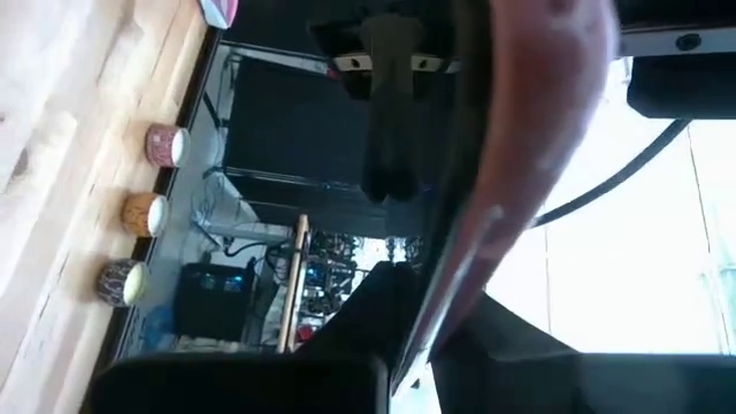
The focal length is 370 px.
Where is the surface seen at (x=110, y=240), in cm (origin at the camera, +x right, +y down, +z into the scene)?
(-32.5, 4.0, 46.7)

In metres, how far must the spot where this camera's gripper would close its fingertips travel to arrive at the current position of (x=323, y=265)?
3.028

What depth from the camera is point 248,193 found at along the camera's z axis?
3005 millimetres

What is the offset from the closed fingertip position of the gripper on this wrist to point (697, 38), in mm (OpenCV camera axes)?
(91, -71, 5)

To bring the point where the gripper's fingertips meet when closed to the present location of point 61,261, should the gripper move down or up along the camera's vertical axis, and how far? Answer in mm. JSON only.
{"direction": "down", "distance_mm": 36}

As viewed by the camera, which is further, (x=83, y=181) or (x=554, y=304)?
(x=554, y=304)

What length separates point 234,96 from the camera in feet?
9.493

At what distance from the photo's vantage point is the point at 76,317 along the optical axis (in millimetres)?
423

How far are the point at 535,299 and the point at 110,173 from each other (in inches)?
123.94

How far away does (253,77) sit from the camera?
2.914 metres

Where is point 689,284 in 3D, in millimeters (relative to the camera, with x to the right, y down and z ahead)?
(2414, 565, 2776)

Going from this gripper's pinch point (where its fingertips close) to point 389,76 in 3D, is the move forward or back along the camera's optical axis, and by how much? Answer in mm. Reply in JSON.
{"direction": "forward", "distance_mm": 27}

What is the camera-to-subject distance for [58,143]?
14.14 inches

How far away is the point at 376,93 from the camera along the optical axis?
0.447 ft

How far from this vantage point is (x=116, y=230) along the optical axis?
47.5 cm

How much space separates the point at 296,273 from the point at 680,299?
9.335ft

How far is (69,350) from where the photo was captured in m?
0.420

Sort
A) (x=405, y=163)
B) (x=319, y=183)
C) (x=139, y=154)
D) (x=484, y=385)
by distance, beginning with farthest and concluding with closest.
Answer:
(x=319, y=183) → (x=139, y=154) → (x=405, y=163) → (x=484, y=385)

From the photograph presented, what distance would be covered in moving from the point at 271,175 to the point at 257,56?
0.965 metres

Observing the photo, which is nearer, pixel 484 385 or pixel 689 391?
pixel 689 391

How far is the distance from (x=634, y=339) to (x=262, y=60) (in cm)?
362.4

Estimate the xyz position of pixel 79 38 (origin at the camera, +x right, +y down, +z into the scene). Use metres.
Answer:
(-0.287, -0.170, 0.368)

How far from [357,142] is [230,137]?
96.2cm

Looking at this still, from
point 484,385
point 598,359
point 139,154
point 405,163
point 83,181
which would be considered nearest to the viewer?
point 598,359

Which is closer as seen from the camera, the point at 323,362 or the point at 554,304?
the point at 323,362

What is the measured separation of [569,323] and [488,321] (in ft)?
11.197

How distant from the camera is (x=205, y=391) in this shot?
0.036 m
